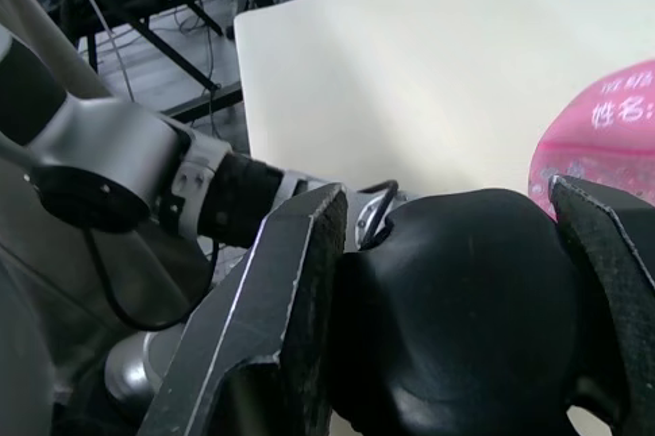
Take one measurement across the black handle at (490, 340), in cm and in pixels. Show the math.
Actual size ~ 4.1 cm
Opposite edges: (331, 340), (615, 340)
Apparent size = 615 - 331 = 284 px
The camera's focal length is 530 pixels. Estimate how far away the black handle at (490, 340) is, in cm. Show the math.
Distance from the camera = focal length * actual size / apparent size = 530 * 4.1 / 284 = 7.7 cm
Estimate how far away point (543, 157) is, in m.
0.329
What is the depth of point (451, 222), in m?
0.085
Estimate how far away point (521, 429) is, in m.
0.067
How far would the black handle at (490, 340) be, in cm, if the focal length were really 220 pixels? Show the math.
Distance from the camera = focal length * actual size / apparent size = 220 * 4.1 / 284 = 3.2 cm
